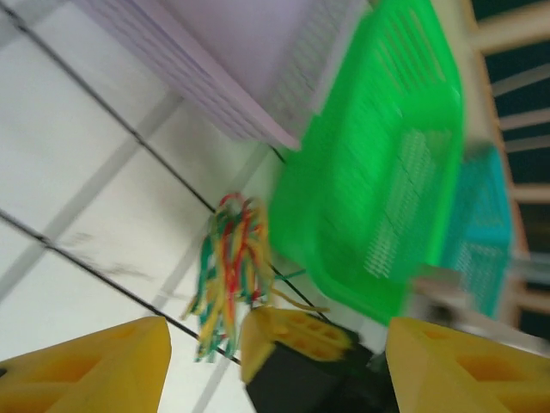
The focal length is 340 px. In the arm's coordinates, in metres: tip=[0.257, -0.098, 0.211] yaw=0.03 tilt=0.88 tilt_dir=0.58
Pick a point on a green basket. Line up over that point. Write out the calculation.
Green basket: pixel (359, 211)
Going straight down, the gripper lands at: (68, 248)
Error right in the picture ≈ 0.366 m
Error up in the picture ≈ 0.012 m
Picture right, in the arm's axes = (cos(yaw), sin(yaw)) = (cos(0.03), sin(0.03)) = (1.000, 0.030)
Picture up, in the arm's axes = (-sin(yaw), cos(yaw)) = (-0.030, 1.000)
Move = error right × picture right + error up × picture up = 0.366 × (1.000, 0.030) + 0.012 × (-0.030, 1.000) = (0.366, 0.023) m
Goal = tip + move = (0.257, -0.098) + (0.366, 0.023) = (0.623, -0.075) m
Length of the move = √(0.366² + 0.023²) = 0.367 m
Already lined up (within 0.02 m)? 0.367 ≥ 0.02, so no
